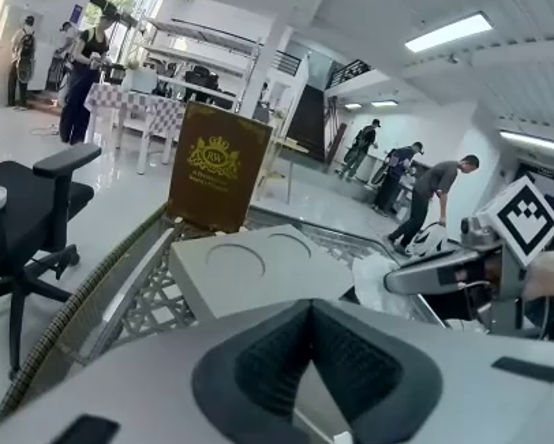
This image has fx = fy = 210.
Q: For my depth test, please say which of the point at (130, 119) and the point at (486, 88) is the farther object.
A: the point at (130, 119)
Q: Give me the direct distance from the point at (385, 215) to the point at (486, 88). Give it in feet. Roughly is fine.
A: around 10 feet
Q: Give the depth of the point at (420, 109) relative to the camera. Give it in feet. Roughly is fine.
A: around 11 feet
